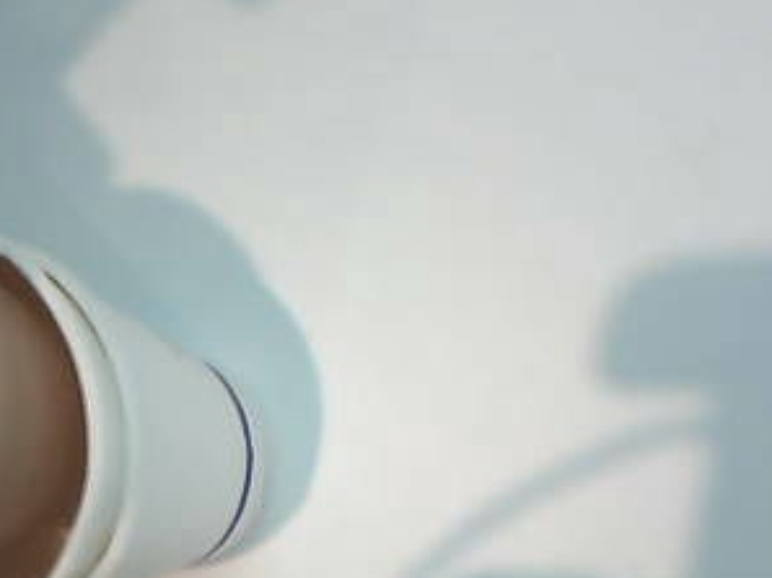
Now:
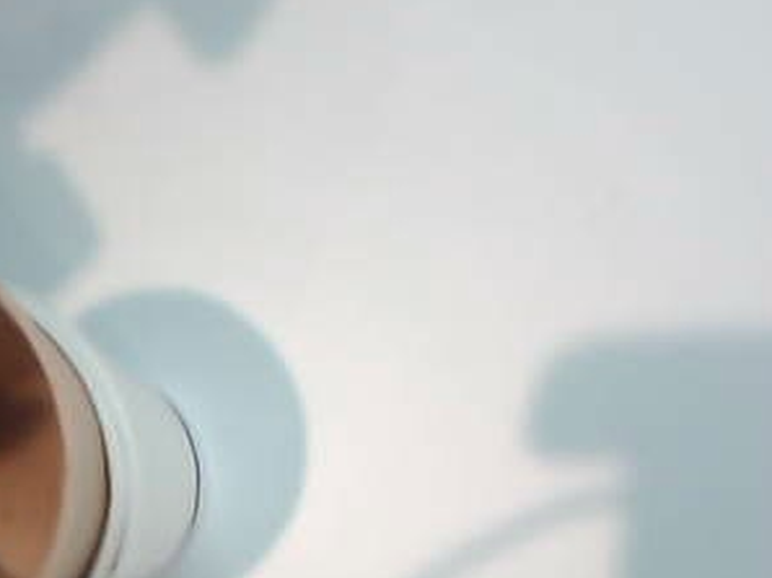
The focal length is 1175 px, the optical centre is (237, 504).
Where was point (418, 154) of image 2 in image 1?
[458, 74]
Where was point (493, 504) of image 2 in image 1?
[548, 444]
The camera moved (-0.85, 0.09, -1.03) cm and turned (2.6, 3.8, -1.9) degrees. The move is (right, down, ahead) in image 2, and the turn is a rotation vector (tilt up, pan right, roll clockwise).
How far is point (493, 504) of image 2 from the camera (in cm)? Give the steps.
Same point in image 1: (548, 444)
Lens distortion: small
Without the rotation = (548, 444) rotated by (-2.6, -3.8, 1.9) degrees = (467, 507)
Parallax in x = 467 - 493 = -26 px
Pixels from centre = 467 - 237 = 230 px
Depth = (focal length * move right - pixels from centre * move ahead) / parallax = (1175 * (-0.85) - 230 * (-1.03)) / (-26) = (-998.75 - (-236.9)) / (-26) = -761.85 / (-26) = 29.3 cm
